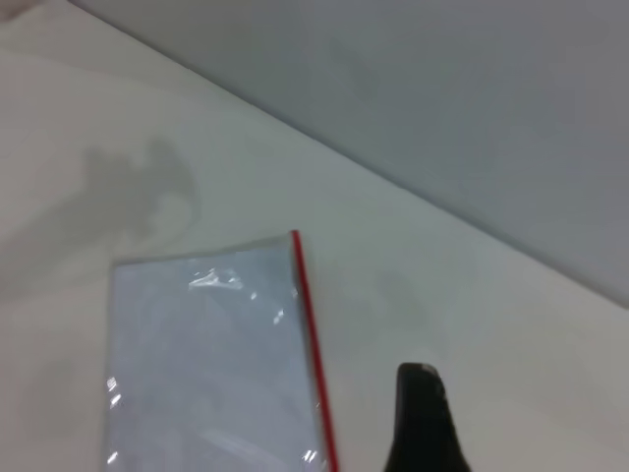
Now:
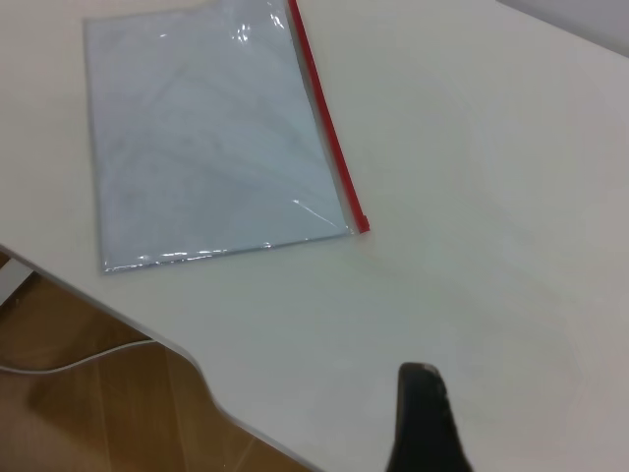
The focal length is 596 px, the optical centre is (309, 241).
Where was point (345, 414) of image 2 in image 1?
out of view
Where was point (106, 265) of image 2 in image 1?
out of view
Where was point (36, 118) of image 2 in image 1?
[57, 371]
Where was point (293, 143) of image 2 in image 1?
[284, 403]
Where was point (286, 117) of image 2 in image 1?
[281, 373]
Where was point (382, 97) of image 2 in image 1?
[374, 352]
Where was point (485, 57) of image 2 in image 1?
[477, 308]
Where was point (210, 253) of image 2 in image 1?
out of view
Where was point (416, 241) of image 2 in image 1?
out of view
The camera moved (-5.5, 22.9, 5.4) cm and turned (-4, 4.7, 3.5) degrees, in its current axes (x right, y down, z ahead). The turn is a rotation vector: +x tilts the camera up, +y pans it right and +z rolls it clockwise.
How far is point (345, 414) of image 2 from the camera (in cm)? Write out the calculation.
In image 1: out of view, so can't triangulate
Depth: about 46.3 cm
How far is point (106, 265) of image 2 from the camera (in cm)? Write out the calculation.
In image 1: out of view, so can't triangulate
Depth: about 50.4 cm
